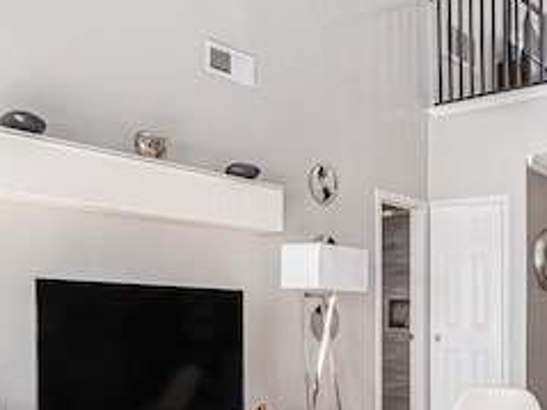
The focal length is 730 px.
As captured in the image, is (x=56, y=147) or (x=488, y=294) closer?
(x=56, y=147)

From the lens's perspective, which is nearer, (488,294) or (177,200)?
(177,200)

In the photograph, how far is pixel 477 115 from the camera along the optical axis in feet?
20.9

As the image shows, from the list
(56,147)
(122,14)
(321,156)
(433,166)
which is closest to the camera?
(56,147)

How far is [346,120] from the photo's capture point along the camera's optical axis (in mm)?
5806

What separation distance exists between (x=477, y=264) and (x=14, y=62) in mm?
3922

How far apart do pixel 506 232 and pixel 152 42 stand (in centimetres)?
322

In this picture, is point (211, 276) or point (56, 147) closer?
point (56, 147)

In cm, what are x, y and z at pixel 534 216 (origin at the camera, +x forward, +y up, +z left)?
(609, -10, -223)

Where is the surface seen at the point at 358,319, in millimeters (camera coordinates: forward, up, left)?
(5689, -915, -680)

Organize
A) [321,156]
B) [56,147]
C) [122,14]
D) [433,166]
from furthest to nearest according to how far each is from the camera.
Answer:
[433,166] > [321,156] > [122,14] > [56,147]

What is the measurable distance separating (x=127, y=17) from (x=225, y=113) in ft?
2.73

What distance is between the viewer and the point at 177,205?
167 inches

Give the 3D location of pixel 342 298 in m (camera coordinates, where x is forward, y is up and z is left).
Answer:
(5.57, -0.73, -0.54)

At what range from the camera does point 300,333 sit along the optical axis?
17.1ft

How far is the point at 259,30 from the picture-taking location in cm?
528

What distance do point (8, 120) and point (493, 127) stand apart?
404cm

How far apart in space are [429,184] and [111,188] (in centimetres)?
344

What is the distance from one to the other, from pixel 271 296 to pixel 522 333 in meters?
2.27

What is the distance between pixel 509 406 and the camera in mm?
3450

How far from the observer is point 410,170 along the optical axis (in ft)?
20.9

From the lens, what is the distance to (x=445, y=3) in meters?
6.94

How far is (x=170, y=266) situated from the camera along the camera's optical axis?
4481mm
